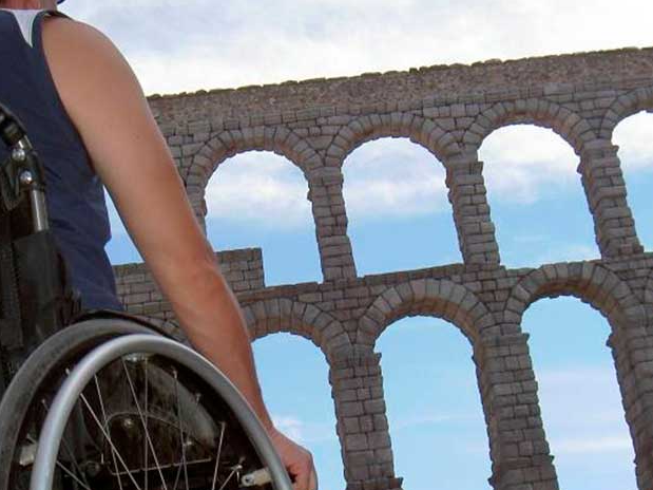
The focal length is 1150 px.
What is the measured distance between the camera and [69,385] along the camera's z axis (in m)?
1.88

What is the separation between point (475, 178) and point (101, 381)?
747 inches

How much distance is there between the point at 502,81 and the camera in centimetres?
2167

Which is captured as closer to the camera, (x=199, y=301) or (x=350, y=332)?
(x=199, y=301)

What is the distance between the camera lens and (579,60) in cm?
2198

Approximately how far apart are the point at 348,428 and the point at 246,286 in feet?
9.68

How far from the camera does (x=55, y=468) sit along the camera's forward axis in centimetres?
192

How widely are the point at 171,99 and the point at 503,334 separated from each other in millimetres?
7352

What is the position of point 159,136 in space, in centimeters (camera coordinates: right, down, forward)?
(-33, -21, 226)

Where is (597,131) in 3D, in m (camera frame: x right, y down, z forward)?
(4.96, -2.08, 21.40)

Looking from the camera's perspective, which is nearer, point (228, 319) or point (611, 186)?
point (228, 319)

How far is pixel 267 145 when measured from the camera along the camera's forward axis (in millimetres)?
21163

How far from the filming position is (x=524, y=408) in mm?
18896

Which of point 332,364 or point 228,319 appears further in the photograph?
point 332,364

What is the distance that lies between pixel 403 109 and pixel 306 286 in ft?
13.5

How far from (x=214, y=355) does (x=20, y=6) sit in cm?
89

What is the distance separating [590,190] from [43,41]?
19.7 m

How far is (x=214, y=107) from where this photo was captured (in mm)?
21157

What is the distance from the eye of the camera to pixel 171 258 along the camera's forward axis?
2224 mm

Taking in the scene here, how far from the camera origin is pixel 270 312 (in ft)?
63.4

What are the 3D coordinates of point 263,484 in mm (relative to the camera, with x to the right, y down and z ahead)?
(-126, 476, 2280)
